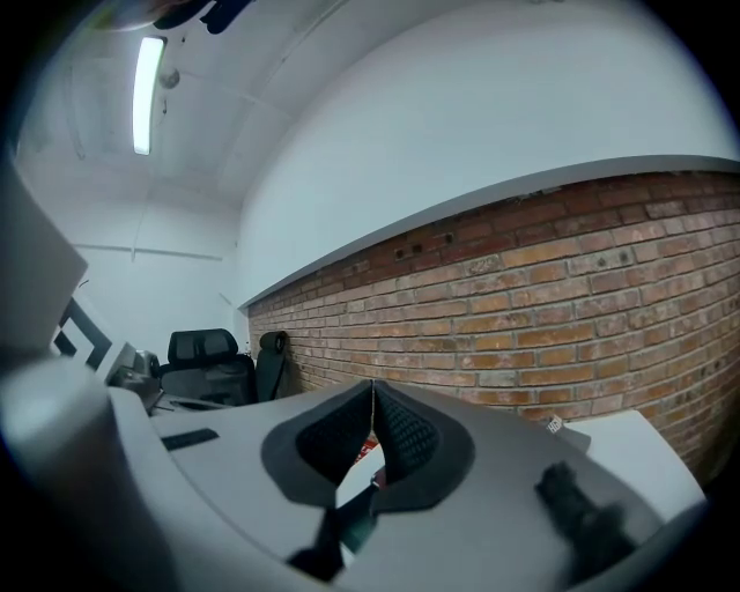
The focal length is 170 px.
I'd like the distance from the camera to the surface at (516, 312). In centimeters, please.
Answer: 42.0 cm
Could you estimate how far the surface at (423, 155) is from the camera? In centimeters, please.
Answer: 45.6 cm
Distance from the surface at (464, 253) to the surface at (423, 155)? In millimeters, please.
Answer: 343 mm
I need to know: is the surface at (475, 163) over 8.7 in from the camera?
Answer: yes
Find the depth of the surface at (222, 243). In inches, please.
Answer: 82.1 in
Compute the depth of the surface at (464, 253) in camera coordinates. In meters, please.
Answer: 0.521 m
